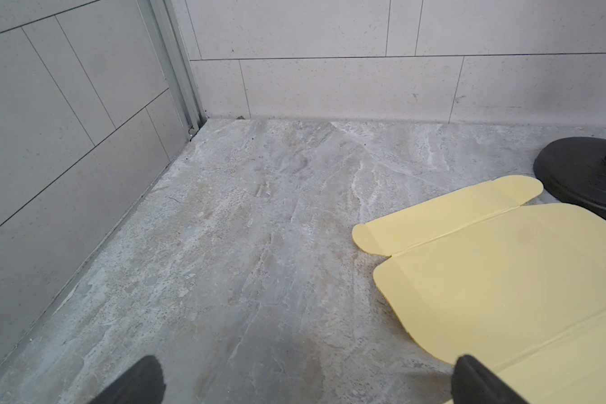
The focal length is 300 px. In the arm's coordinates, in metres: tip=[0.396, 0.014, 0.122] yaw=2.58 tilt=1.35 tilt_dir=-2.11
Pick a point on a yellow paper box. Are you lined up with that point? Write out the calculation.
Yellow paper box: pixel (506, 282)
Spot straight below the gripper: below the picture
Gap right in the picture ≈ 0.149 m
Gap up in the picture ≈ 0.101 m
Picture right, in the arm's axes = (cos(yaw), sin(yaw)) = (cos(2.58), sin(2.58)) = (-0.846, 0.533)
Picture up, in the arm's axes = (-sin(yaw), cos(yaw)) = (-0.533, -0.846)
Move = gap right × picture right + gap up × picture up = 0.149 × (-0.846, 0.533) + 0.101 × (-0.533, -0.846) = (-0.180, -0.006) m
New position = tip + move = (0.396, 0.014) + (-0.180, -0.006) = (0.216, 0.008) m
Distance to move = √((-0.180)² + (-0.006)²) = 0.180 m
Lined up (within 0.02 m)? 0.180 ≥ 0.02, so no
